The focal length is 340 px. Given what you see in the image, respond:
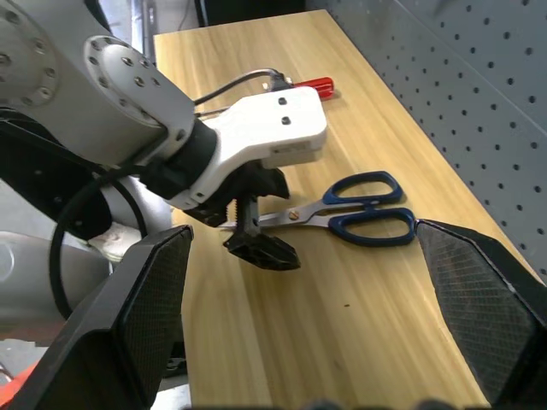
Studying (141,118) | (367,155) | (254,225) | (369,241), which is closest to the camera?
(141,118)

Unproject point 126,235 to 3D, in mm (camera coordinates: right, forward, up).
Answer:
(-434, 1013, -88)

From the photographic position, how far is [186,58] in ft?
1.580

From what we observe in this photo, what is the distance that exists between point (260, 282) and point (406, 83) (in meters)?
0.296

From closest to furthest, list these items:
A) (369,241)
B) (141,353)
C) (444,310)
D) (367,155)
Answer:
(141,353), (444,310), (369,241), (367,155)

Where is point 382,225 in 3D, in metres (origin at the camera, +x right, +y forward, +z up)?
(0.102, 0.303, -0.018)

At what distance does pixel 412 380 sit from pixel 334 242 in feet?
0.385

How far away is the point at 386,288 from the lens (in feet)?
0.875

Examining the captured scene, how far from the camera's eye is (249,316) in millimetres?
256

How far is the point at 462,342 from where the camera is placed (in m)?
0.080

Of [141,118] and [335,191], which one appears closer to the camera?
[141,118]

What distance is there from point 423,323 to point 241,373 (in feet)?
0.456

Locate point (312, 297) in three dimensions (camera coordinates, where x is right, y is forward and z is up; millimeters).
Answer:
(34, 264, -72)

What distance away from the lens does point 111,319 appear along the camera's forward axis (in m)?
0.061

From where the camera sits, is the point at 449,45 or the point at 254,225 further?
the point at 449,45

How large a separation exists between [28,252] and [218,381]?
0.222m

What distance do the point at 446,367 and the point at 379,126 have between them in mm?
252

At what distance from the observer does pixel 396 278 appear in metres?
0.271

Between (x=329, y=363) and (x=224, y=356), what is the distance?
75 mm

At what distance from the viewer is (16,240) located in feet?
1.019

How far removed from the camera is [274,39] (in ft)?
1.661

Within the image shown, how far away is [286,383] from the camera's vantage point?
9.02 inches
